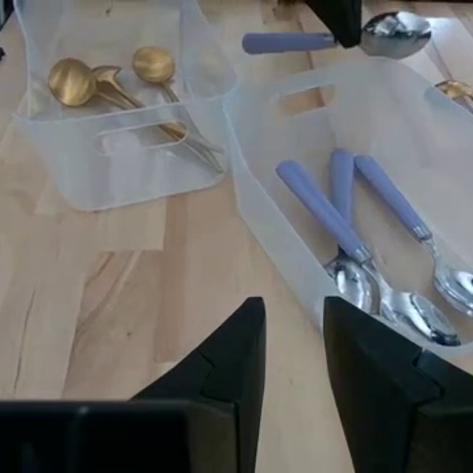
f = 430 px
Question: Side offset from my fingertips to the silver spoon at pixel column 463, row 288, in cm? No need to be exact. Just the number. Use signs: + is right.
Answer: 12

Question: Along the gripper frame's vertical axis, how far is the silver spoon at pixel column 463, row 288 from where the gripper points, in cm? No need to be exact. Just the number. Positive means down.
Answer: 7

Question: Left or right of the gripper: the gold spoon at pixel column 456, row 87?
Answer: right

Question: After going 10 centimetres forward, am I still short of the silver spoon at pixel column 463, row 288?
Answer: Yes.

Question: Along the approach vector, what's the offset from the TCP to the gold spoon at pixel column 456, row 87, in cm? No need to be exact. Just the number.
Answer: 38

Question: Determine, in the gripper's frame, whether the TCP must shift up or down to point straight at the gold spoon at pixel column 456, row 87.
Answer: up

